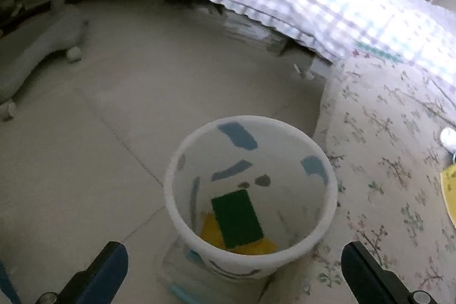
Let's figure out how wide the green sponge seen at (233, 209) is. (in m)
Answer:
0.057 meters.
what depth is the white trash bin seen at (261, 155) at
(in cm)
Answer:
36.5 centimeters.
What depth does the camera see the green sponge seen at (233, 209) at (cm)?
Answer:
38.6 centimeters.
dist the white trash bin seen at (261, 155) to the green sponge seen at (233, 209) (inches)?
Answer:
3.7 inches.
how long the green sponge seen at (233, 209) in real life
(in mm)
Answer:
84 millimeters.
